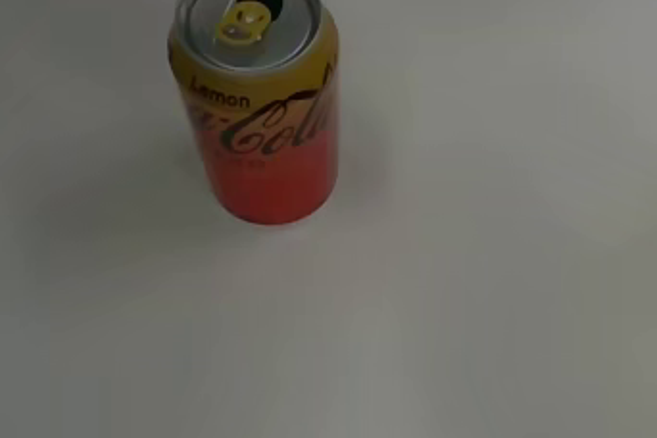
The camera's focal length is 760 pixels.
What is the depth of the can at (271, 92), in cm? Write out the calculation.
Actual span ≈ 5.9 cm
Opposite edges: (181, 92), (337, 92)
Span in the image = 337 - 181 = 156 px
Depth = focal length * actual span / span in the image = 760 * 5.9 / 156 = 28.7 cm
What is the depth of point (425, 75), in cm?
41.6
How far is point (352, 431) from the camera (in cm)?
33.6
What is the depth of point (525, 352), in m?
0.36
